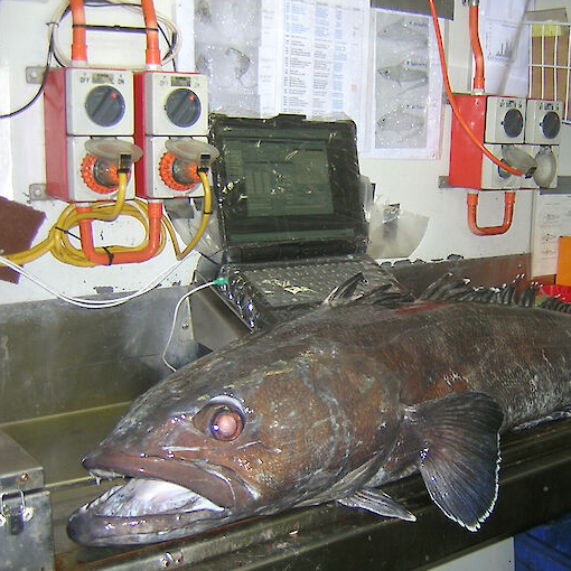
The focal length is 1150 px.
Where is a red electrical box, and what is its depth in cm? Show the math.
Position in the image: (83, 123)
Edges: (68, 200), (95, 68)
Apparent size = √((95 - 68)² + (200 - 68)²) = 135 px
True size ≈ 19.3 cm
Depth = focal length · true size / apparent size = 1150 · 19.3 / 135 = 164.4 cm
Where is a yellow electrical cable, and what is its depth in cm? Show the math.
Position in the image: (110, 214)
Edges: (5, 256), (211, 207)
Apparent size = √((211 - 5)² + (256 - 207)²) = 212 px
True size ≈ 32.0 cm
Depth = focal length · true size / apparent size = 1150 · 32.0 / 212 = 173.6 cm
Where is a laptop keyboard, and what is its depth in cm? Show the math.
Position in the image: (293, 287)
Edges: (226, 300), (385, 271)
Apparent size = √((385 - 226)² + (300 - 271)²) = 162 px
True size ≈ 24.4 cm
Depth = focal length · true size / apparent size = 1150 · 24.4 / 162 = 173.2 cm
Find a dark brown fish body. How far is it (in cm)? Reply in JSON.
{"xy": [347, 414], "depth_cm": 139.9}
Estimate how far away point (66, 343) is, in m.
1.766
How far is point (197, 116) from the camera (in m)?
1.698
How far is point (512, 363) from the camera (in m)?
1.650
